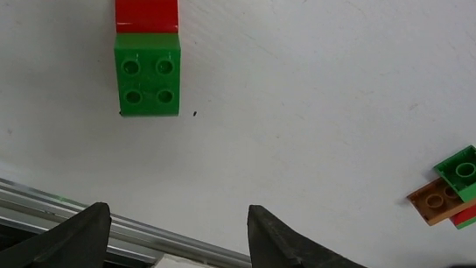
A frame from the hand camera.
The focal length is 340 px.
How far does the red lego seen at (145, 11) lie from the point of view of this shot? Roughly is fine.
17 centimeters

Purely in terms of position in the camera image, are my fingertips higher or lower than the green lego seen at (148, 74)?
lower

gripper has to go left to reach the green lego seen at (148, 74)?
yep

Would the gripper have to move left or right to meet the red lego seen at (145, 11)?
left

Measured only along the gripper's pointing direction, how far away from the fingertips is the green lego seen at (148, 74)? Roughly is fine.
6 centimeters

